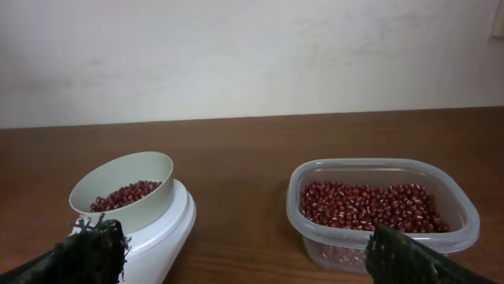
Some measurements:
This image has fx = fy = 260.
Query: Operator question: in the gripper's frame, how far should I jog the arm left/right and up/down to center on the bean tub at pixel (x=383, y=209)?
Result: right 140mm and down 105mm
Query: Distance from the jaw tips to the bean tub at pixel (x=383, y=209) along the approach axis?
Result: 144mm
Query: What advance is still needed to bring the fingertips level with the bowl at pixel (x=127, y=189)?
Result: 220mm
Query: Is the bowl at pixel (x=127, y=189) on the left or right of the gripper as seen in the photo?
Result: left
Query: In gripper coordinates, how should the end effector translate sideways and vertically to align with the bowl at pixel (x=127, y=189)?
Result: left 171mm and down 135mm
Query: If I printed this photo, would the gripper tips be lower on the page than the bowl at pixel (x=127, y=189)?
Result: yes
